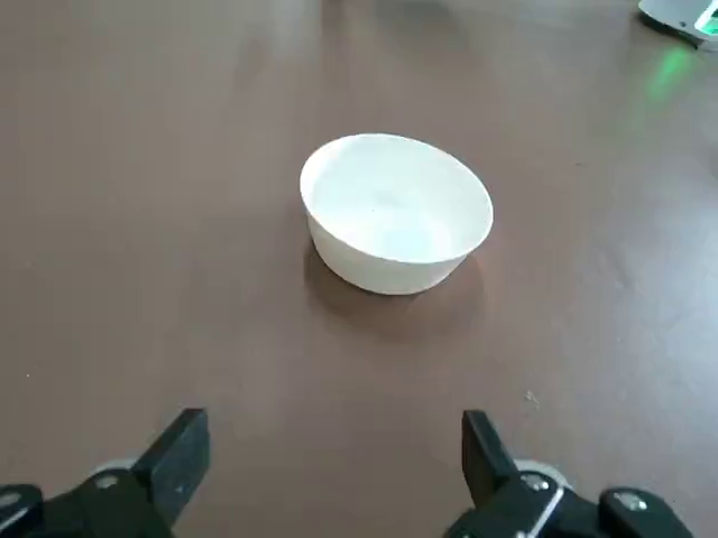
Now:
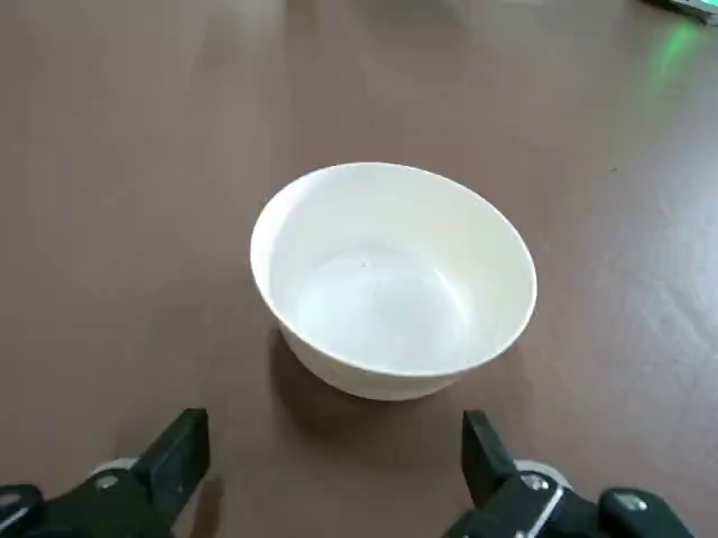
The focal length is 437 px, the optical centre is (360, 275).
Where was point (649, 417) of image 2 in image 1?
[571, 328]
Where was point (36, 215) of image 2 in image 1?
[143, 157]
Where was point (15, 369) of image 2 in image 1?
[139, 251]
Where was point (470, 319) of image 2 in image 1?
[450, 252]
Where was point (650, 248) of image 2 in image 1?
[601, 221]
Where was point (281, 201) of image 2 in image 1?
[322, 153]
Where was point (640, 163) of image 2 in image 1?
[609, 159]
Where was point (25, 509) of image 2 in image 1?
on the gripper
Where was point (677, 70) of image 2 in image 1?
[662, 87]
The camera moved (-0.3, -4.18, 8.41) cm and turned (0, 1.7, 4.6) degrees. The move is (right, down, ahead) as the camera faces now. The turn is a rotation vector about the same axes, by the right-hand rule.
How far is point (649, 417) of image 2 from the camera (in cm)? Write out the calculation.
Same point in image 1: (571, 328)
Lens distortion: small
With the camera's turn undone = (571, 328) rotated by (0, -1.7, -4.6) degrees = (559, 311)
Disparity in y = 311 - 417 = -106 px
Pixels from centre = 311 - 275 = 36 px
Depth = (focal length * move down - pixels from centre * move ahead) / disparity = (437 * (-4.18) - 36 * 8.41) / (-106) = (-1826.66 - 302.76) / (-106) = -2129.42 / (-106) = 20.1 cm
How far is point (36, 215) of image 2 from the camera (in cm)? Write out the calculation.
Same point in image 1: (143, 157)
Lens distortion: small
With the camera's turn undone = (143, 157) rotated by (0, -1.7, -4.6) degrees = (118, 174)
Disparity in x = 118 - 36 = 82 px
Pixels from centre = 118 - 360 = -242 px
Depth = (focal length * move right - pixels from centre * move ahead) / disparity = (437 * (-0.3) - (-242) * 8.41) / 82 = (-131.1 - (-2035.22)) / 82 = 1904.12 / 82 = 23.2 cm
